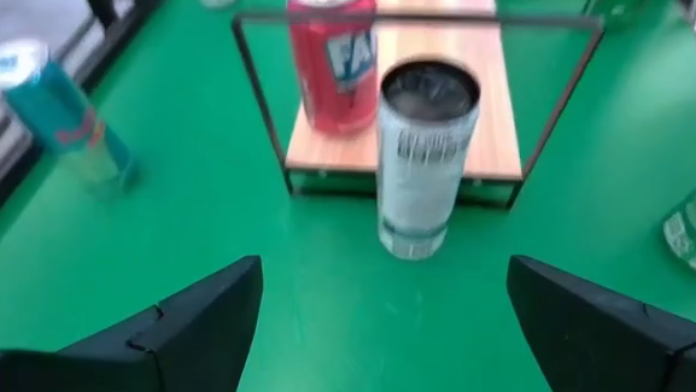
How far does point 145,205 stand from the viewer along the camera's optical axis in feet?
1.218

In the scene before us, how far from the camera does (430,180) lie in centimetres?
23.4

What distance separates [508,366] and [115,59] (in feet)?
1.822

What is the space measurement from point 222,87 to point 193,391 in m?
0.445

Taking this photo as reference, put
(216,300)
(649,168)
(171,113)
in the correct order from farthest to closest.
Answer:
(171,113) > (649,168) > (216,300)

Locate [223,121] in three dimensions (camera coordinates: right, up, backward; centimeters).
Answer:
(-13.8, 8.3, -43.4)

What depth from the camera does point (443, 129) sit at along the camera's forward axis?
0.202 metres

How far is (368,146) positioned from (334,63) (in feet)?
0.280

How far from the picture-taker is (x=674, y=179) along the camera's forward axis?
14.46 inches

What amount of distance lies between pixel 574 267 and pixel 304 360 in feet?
0.763

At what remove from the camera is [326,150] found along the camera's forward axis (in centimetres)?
33.9

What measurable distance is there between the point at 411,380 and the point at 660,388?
0.773ft

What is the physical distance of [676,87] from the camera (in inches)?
17.28

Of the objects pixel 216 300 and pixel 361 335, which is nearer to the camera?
pixel 216 300

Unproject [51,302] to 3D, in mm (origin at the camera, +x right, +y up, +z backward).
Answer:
(-245, -88, -318)

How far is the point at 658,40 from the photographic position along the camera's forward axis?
0.489m

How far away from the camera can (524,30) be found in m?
0.515

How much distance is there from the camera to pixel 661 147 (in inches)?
15.35

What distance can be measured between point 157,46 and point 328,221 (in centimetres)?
36.0

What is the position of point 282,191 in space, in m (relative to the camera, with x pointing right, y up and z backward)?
(-0.063, 0.004, -0.376)

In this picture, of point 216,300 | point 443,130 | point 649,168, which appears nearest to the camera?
point 216,300

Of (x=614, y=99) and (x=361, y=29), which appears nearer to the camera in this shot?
(x=361, y=29)

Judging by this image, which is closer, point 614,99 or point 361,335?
point 361,335
